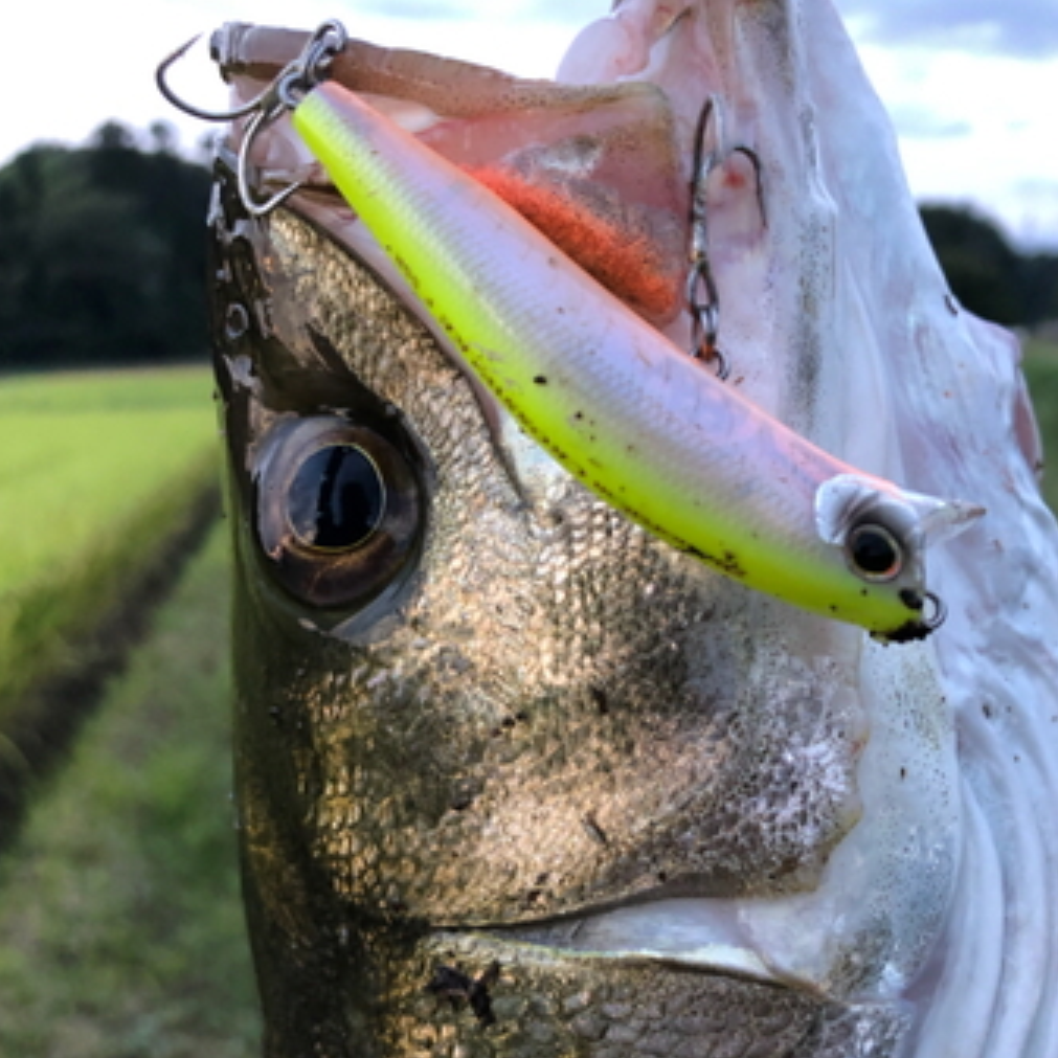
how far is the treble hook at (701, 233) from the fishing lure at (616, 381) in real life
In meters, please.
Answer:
0.029
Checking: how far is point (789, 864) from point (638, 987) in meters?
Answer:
0.026
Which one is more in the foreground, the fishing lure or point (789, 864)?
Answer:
fishing lure
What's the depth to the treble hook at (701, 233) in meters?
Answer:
0.198
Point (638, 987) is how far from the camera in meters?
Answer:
0.219
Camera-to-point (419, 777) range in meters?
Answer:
0.224
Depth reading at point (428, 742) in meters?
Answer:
0.222
